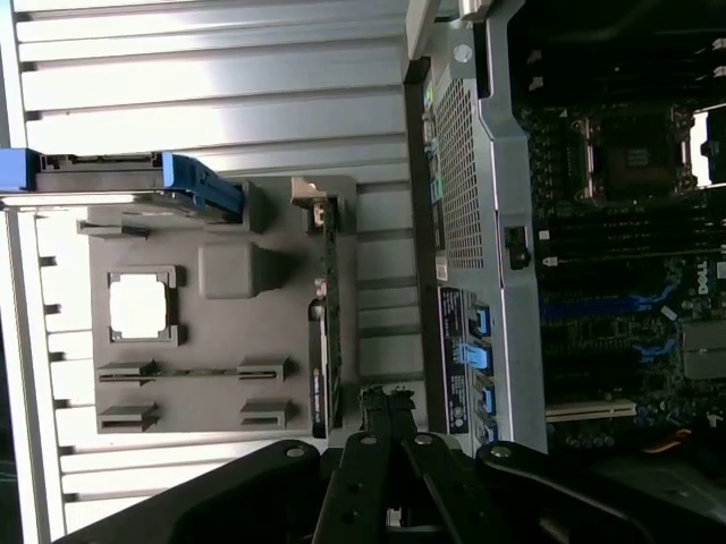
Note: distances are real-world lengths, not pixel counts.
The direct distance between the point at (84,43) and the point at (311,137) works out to twenty centimetres.
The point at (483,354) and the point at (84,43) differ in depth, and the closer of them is the point at (483,354).
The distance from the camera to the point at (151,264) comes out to thirty-six centimetres.
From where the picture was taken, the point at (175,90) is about thirty-seven centimetres away.
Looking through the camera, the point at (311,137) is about thirty-seven centimetres away.
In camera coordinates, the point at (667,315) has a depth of thirty-six centimetres.
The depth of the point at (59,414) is thirty-seven centimetres.
